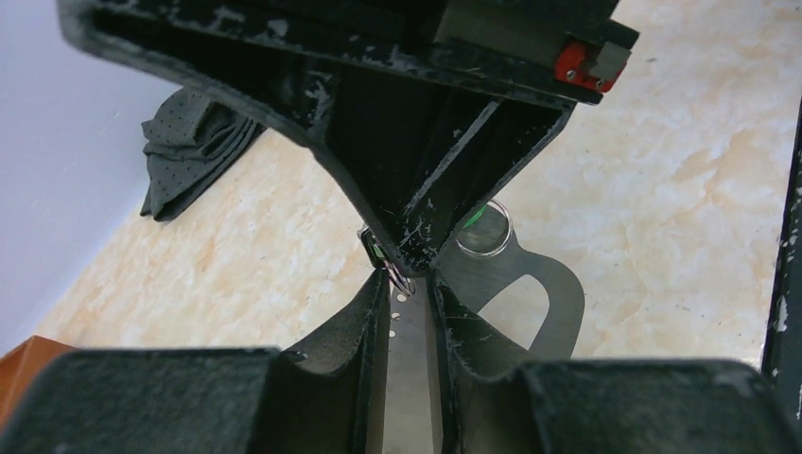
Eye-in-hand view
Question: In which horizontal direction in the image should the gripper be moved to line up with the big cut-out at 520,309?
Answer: Right

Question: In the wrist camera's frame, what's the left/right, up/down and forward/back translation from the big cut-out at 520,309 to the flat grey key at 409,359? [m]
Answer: 0.067 m to the left, 0.035 m down, 0.015 m forward

